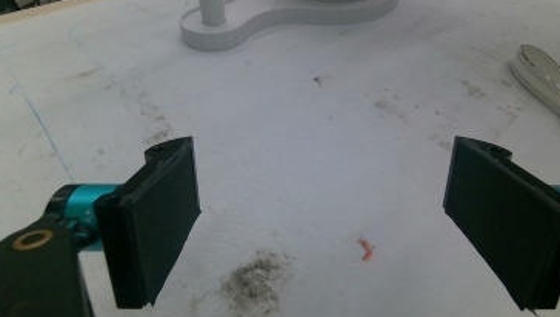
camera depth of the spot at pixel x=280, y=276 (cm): 15
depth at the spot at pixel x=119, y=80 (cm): 25
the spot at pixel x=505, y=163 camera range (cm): 8
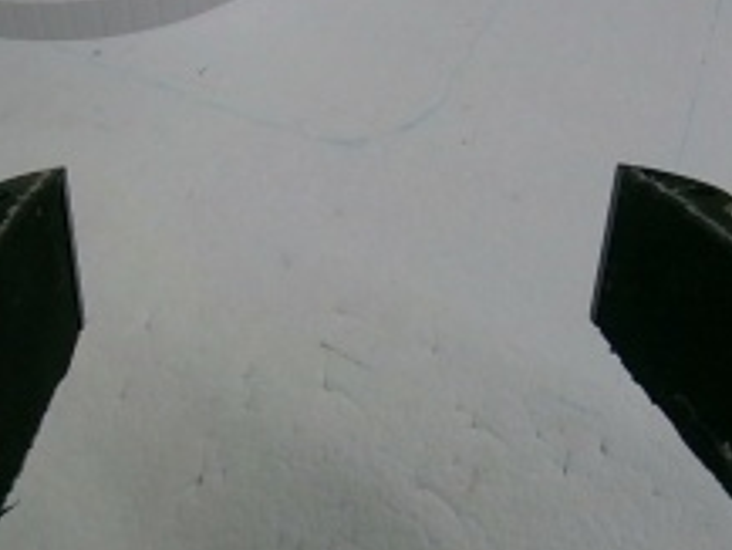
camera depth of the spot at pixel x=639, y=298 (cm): 10
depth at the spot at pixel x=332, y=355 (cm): 17
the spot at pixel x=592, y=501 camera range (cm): 16
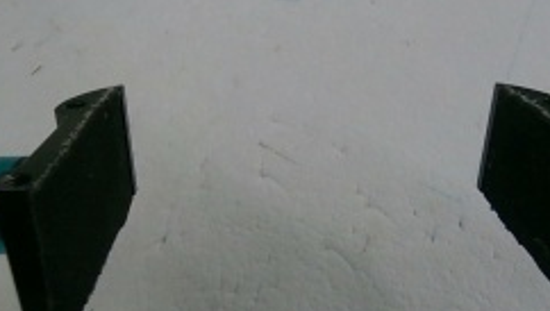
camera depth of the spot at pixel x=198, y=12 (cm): 19
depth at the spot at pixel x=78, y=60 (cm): 17
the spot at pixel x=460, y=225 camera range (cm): 15
